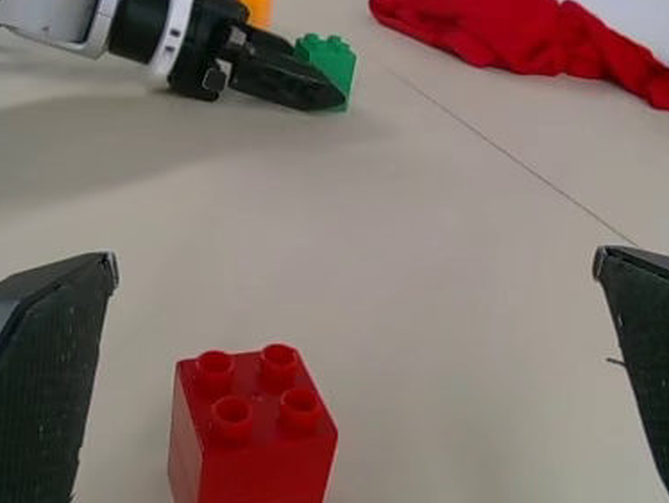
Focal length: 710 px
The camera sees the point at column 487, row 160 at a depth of 16.8 in.
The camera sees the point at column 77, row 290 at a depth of 3.7 in.
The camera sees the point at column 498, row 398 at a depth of 9.2 in.
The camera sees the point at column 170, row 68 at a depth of 15.6 in.
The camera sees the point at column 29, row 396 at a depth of 2.9 in.
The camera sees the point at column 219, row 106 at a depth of 16.5 in.
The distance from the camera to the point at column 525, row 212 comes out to 14.6 in.
